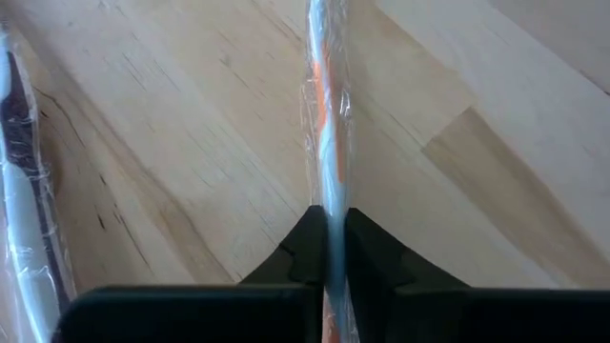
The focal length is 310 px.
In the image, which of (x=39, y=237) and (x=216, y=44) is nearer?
(x=39, y=237)

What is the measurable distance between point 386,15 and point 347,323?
0.409ft

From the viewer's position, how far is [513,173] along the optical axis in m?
0.110

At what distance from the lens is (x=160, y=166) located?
111mm

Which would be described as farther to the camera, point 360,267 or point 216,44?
point 216,44

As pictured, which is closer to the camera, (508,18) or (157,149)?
(157,149)

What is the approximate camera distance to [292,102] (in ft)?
0.394

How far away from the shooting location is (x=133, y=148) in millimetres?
113

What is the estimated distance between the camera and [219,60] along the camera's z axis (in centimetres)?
12.6

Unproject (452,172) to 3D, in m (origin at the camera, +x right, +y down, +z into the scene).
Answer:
(0.052, -0.001, 0.111)

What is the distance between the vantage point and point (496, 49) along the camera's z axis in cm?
12.9

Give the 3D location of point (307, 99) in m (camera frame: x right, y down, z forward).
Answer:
(0.000, -0.029, 0.120)

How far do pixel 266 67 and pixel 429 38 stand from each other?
0.232ft

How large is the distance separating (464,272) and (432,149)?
0.145 ft

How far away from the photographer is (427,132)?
0.116 metres

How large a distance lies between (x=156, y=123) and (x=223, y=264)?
0.059 metres

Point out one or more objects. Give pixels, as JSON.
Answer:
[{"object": "wrapped orange toothbrush", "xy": [326, 143]}]

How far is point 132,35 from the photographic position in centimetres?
12.7
